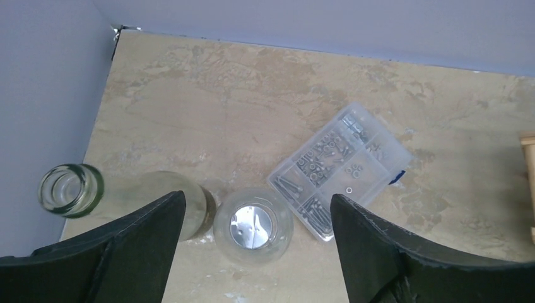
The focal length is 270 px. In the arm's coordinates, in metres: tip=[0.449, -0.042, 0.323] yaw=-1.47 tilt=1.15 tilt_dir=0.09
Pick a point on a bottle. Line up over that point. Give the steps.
Bottle: pixel (77, 192)
Where the gripper would land: (258, 218)
Offset right in the image ~ -0.102 m
Offset up in the image ~ 0.002 m
Image right, in the arm's axes = (cos(yaw), sin(yaw)) = (cos(-1.47), sin(-1.47)) = (0.101, -0.995)
Image up, in the arm's axes = (-sin(yaw), cos(yaw)) = (0.995, 0.101)
Move = offset right * image right + offset up * image up = -0.102 * (0.101, -0.995) + 0.002 * (0.995, 0.101) = (-0.008, 0.102) m
Target = tip + move = (0.449, -0.042) + (-0.008, 0.102) = (0.441, 0.060) m
Distance to move = sqrt((-0.008)**2 + 0.102**2) = 0.102 m
Already lined up (within 0.02 m)? 0.102 >= 0.02, so no
